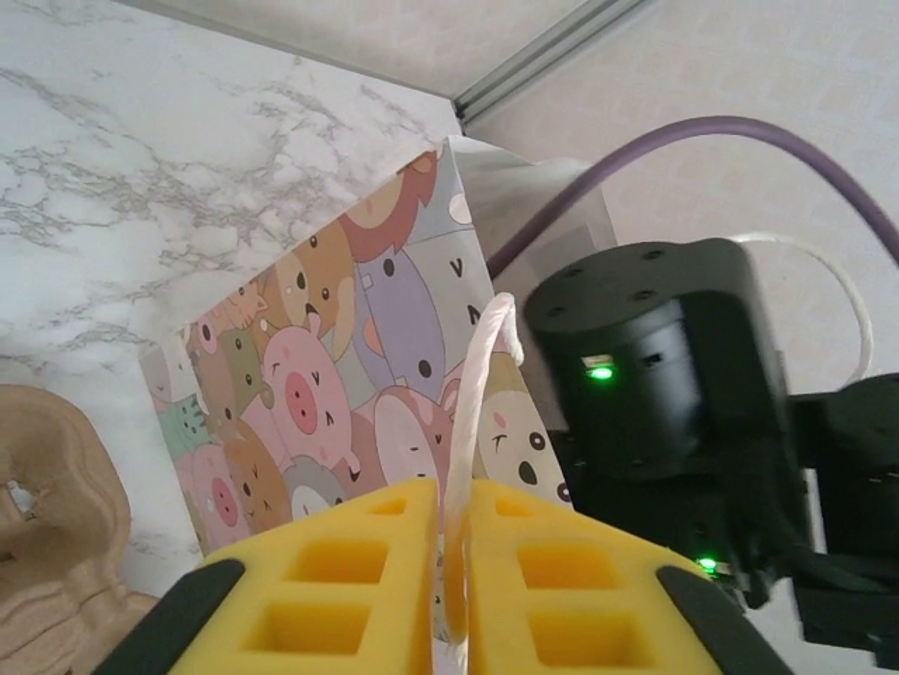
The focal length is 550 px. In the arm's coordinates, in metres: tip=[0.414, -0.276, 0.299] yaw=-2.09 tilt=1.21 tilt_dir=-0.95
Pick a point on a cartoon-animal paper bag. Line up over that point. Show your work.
Cartoon-animal paper bag: pixel (351, 366)
Spot straight below the gripper: (45, 577)
Gap right in the image ≈ 0.037 m
Gap up in the image ≈ 0.067 m
Image right, in the arm's axes = (cos(yaw), sin(yaw)) = (cos(-2.09), sin(-2.09)) = (-0.496, -0.868)
Image up, in the arm's axes = (-sin(yaw), cos(yaw)) = (0.868, -0.496)
Move = gap right * image right + gap up * image up = 0.037 * (-0.496, -0.868) + 0.067 * (0.868, -0.496) = (0.040, -0.065) m
New position = tip + move = (0.414, -0.276) + (0.040, -0.065) = (0.454, -0.341) m
Length of the move = sqrt(0.040^2 + (-0.065)^2) = 0.076 m
Lined up to begin with (within 0.02 m)? 0.076 >= 0.02, so no
